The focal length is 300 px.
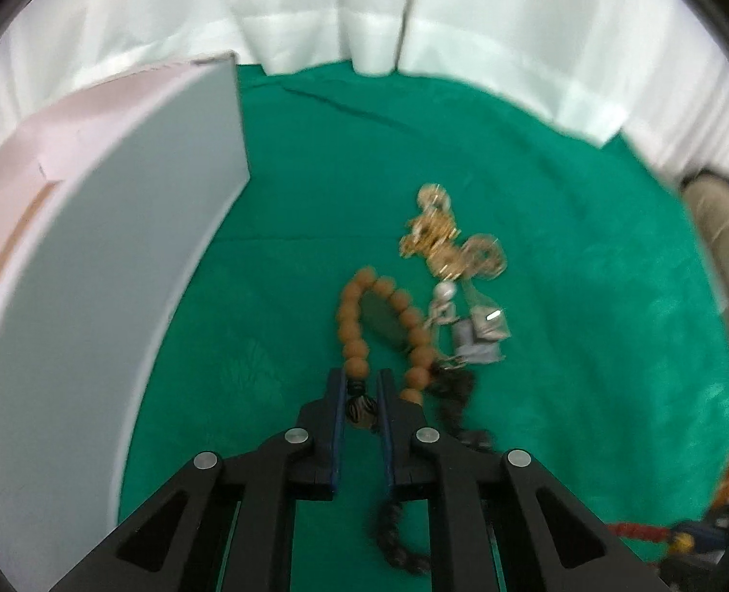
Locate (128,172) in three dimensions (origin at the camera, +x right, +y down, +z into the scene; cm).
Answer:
(-9.0, -4.8, 8.0)

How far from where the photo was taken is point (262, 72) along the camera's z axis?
29.6 centimetres

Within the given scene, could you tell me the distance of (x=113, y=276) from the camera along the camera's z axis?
0.088 m

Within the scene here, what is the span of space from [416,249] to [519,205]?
0.123m

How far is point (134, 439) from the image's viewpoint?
10.8cm

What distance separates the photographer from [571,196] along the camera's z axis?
0.252 meters

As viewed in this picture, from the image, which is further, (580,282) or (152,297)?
(580,282)

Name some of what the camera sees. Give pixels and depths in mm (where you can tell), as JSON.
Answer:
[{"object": "brown wooden bead bracelet", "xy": [385, 321]}, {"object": "green cloth", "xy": [579, 272], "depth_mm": 201}]

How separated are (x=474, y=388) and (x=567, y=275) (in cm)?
13.5

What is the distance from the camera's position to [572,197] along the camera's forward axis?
25.1 centimetres

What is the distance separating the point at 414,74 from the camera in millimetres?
333

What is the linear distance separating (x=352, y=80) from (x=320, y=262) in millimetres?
282

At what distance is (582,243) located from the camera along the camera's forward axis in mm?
220

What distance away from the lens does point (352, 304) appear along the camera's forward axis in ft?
0.500

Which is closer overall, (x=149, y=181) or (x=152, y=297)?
(x=149, y=181)

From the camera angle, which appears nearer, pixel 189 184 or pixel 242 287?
pixel 189 184

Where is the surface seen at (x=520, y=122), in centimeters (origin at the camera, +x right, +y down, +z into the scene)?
(21.7, -24.0, 31.9)

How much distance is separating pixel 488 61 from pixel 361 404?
48.2cm
